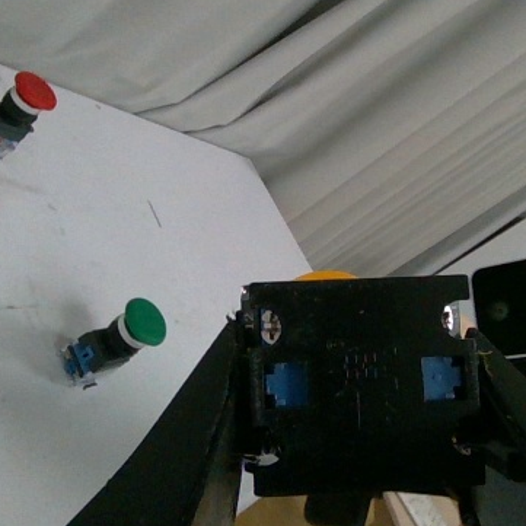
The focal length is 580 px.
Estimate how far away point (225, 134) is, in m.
0.89
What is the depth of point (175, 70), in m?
0.70
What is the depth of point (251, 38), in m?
0.70
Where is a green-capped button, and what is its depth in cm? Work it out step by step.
Pixel: (144, 324)
Endpoints: (145, 299), (145, 344)
Size in pixels = 344 - 299 = 45 px
Physical size ~ 3.5 cm
Depth = focal length * physical size / size in pixels = 580 * 3.5 / 45 = 45.1 cm
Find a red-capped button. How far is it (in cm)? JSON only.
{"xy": [32, 88], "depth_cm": 47.4}
